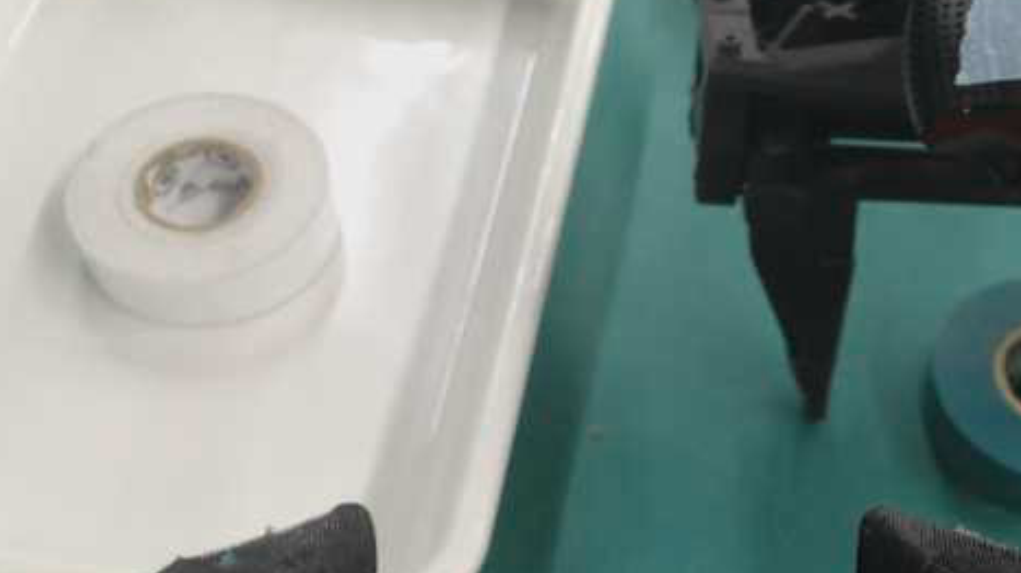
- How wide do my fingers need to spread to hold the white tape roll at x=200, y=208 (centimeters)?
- 7.3 centimeters
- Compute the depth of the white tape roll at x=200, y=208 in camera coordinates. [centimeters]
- 40.9 centimeters
